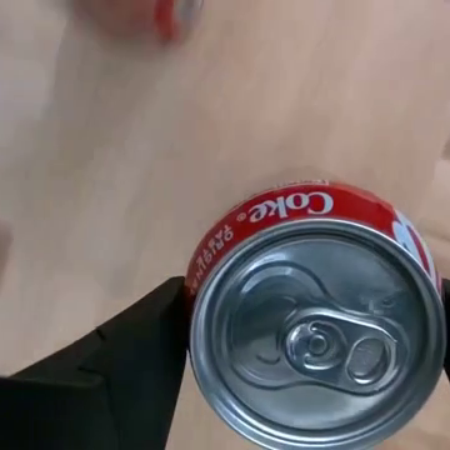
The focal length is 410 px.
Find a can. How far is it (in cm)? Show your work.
Position in the image: (314, 276)
Edge pixels: (193, 315), (443, 315)
Size in the image = 443 − 193 = 250 px
Actual size ≈ 5.4 cm
Depth = focal length × actual size / size in the image = 410 × 5.4 / 250 = 8.9 cm
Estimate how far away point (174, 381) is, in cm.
8.9
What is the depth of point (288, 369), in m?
0.088
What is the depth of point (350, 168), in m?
0.206
